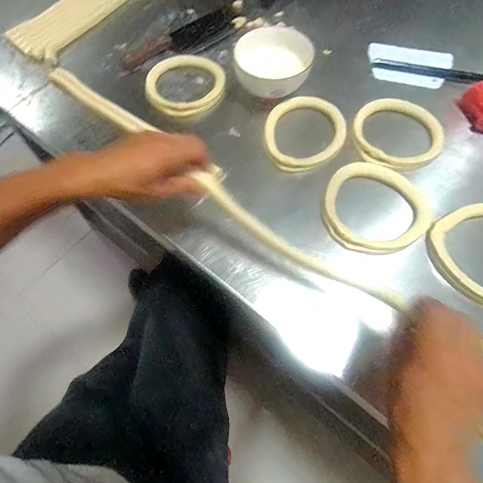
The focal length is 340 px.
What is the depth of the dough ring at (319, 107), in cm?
59.0
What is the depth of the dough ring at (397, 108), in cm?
58.1
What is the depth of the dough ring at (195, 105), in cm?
66.8
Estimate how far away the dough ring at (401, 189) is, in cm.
51.3
